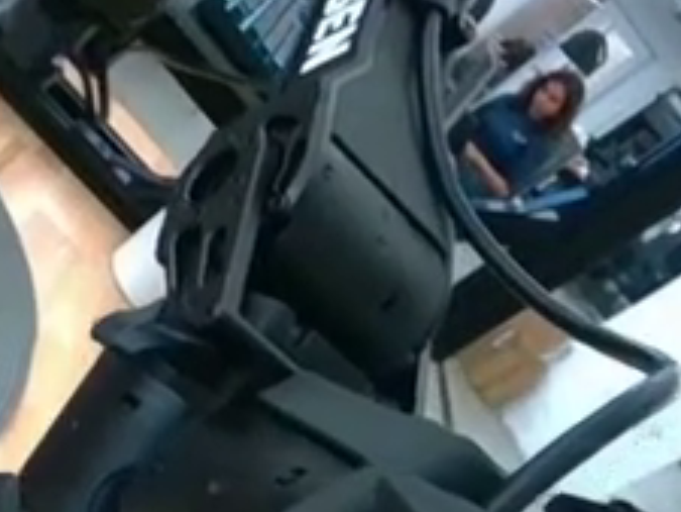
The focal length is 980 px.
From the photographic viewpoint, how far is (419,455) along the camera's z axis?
0.647 ft

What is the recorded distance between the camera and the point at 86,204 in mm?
704

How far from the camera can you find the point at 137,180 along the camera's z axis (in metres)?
0.733

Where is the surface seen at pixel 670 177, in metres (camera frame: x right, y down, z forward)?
(0.206, -0.048, 0.706)

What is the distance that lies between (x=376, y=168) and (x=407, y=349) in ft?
0.164

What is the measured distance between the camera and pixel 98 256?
26.56 inches

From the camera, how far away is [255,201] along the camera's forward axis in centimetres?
24.9

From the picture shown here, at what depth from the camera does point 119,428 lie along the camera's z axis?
0.239 m

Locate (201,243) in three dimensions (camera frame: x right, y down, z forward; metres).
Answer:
(-0.036, -0.003, 0.248)

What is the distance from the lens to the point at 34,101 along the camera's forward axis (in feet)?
2.300

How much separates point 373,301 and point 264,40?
75.7 cm

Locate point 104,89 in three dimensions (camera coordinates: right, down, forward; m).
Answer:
(-0.177, -0.126, 0.730)

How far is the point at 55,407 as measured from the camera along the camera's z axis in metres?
0.518

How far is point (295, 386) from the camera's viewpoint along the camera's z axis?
228mm

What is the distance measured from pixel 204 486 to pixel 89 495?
0.044 meters

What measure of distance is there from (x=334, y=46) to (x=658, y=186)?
18.04 inches
